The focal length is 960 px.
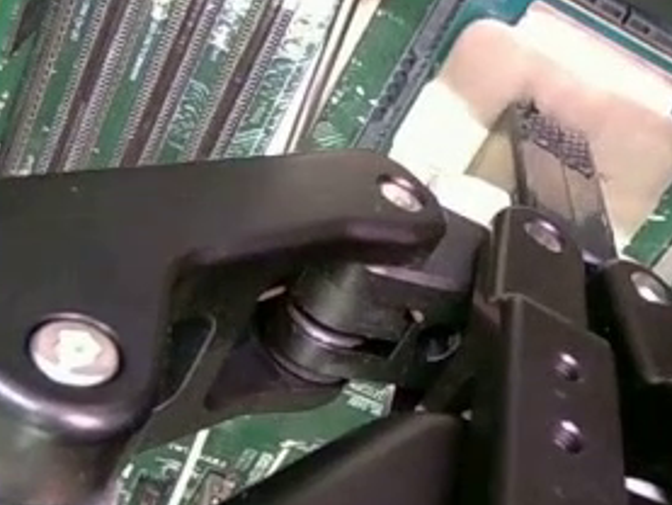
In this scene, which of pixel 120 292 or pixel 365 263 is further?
pixel 365 263

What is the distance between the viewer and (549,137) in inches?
5.71

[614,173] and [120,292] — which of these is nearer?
[120,292]

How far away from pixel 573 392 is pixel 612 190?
2.91 inches

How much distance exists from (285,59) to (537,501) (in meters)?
0.097

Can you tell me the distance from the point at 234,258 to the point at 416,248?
26 millimetres

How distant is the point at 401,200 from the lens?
11.3cm

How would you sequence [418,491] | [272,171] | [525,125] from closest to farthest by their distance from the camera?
[418,491] → [272,171] → [525,125]

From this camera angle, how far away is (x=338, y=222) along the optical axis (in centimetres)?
10.3

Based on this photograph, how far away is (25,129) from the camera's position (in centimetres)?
16.3

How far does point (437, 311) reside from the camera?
11.3cm

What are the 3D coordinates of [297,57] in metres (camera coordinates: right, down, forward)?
(-0.006, -0.031, 0.152)

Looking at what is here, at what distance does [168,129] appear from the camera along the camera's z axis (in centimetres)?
16.1

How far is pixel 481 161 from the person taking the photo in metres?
0.151

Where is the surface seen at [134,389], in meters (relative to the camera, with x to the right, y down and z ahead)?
(-0.014, 0.010, 0.072)

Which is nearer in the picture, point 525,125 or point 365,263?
point 365,263

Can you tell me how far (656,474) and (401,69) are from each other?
0.079m

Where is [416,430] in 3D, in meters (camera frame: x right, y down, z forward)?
(0.007, 0.016, 0.084)

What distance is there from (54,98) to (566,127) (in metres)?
0.081

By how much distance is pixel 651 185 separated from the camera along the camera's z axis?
0.497ft

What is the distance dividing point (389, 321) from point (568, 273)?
0.88 inches

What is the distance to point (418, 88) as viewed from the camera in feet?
0.493

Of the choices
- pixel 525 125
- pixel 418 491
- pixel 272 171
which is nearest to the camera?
pixel 418 491
